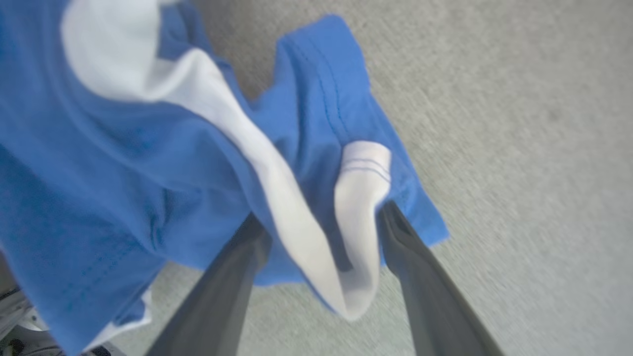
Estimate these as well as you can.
**Question:** Where along the depth axis is the surface at (435,206), counting from the camera?
**Answer:** 4.6 inches

**Question:** In three-dimensional space, how far apart are the surface at (154,319) and the surface at (325,130)?
**Answer:** 4.9 inches

**Question:** What distance separates the surface at (325,130) from the camera?
**Answer:** 3.8 inches

**Question:** Range to the surface at (154,319)?
**Answer:** 4.6 inches

**Question:** Tell me: the surface at (221,268) or the surface at (378,319), which is nearer the camera?
**Answer:** The surface at (221,268)

**Question:** Estimate the camera's range to the surface at (481,118).
**Answer:** 4.4 inches

